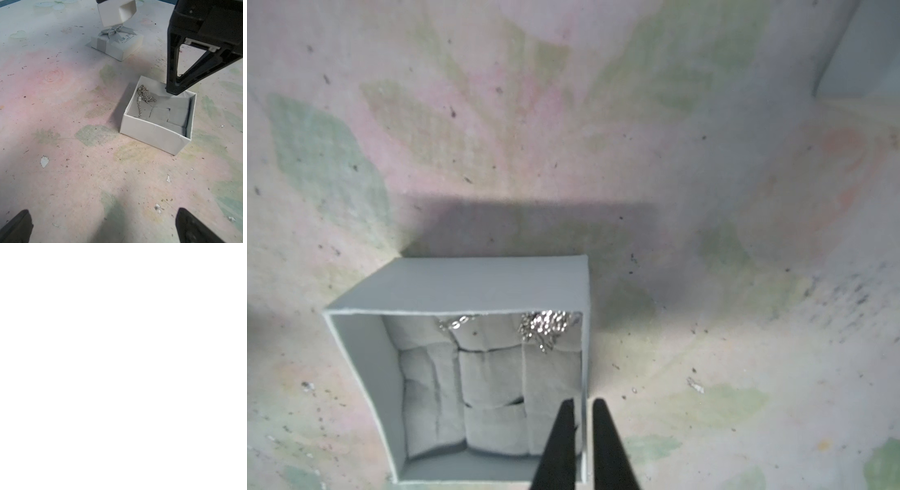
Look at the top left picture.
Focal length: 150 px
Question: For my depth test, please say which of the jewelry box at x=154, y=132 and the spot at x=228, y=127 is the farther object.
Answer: That would be the spot at x=228, y=127.

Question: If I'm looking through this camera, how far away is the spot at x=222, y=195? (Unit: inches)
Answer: The depth is 6.4 inches.

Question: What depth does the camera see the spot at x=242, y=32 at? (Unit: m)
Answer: The camera is 0.096 meters from the spot at x=242, y=32.

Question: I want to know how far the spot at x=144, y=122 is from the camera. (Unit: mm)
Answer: I'd estimate 159 millimeters.

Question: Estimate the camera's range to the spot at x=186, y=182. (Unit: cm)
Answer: Maybe 16.2 centimeters.

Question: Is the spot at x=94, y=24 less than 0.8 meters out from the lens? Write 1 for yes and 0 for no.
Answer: 1

